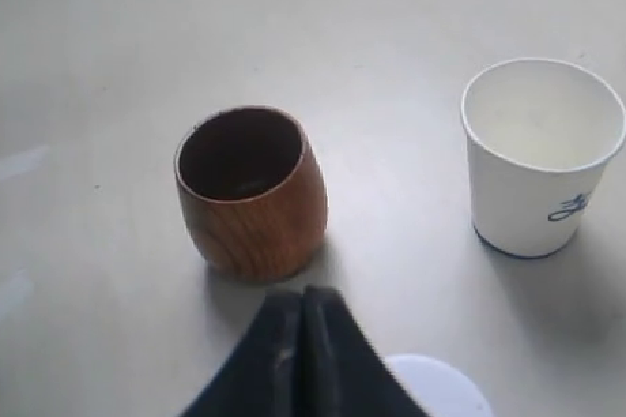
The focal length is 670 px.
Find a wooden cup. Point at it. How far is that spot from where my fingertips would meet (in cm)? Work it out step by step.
Where the fingertips would meet: pixel (304, 334), depth: about 12.0 cm
Wooden cup: pixel (234, 145), depth: about 36.3 cm
Ahead = object depth - fingertip depth = 36.3 - 12.0 = 24.3 cm
Right of the fingertips: about -3.9 cm
Down from the fingertips: about -3.8 cm
Straight-line distance = sqrt(ahead^2 + right^2 + down^2) = sqrt(24.3^2 + (-3.9)^2 + (-3.8)^2) = 24.9 cm
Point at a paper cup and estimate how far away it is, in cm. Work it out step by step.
Pixel: (543, 120)
Edge pixels: (544, 59), (544, 255)
Apparent size = 255 - 59 = 196 px
Real size: about 10.0 cm
Distance = focal length * real size / apparent size = 670 * 10.0 / 196 = 34.2 cm
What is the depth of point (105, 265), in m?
0.391
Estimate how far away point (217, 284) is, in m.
0.371
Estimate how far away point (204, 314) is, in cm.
35.9
